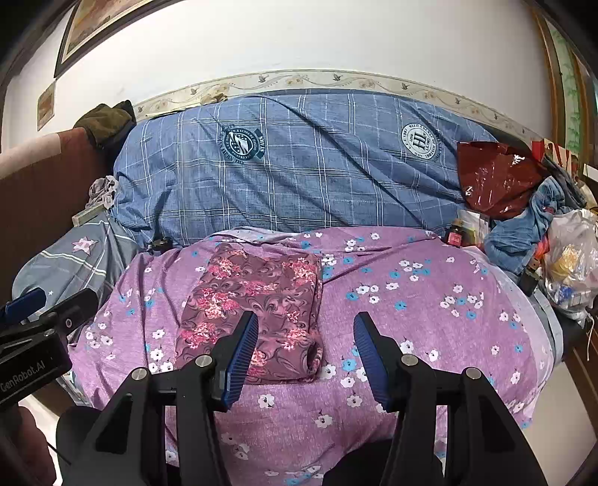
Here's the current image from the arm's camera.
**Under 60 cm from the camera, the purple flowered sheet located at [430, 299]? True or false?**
true

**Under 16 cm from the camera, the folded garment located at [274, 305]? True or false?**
false

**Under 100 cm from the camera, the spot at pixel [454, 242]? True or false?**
true

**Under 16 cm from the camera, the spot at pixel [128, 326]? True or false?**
false

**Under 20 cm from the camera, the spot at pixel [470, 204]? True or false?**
false

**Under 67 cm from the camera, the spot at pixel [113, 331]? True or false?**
true

